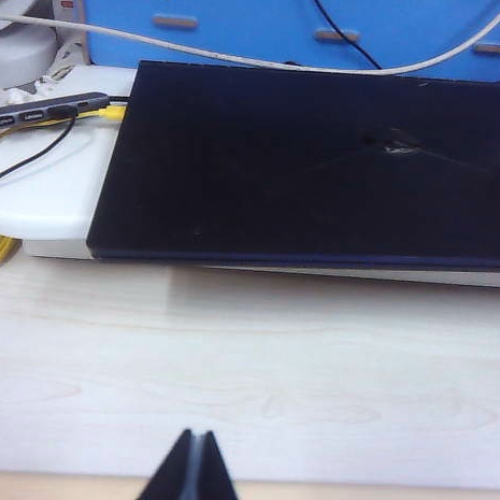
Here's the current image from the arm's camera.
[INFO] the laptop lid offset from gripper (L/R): Right 2.1 inches.
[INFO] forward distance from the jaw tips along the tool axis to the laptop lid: 8.5 inches.
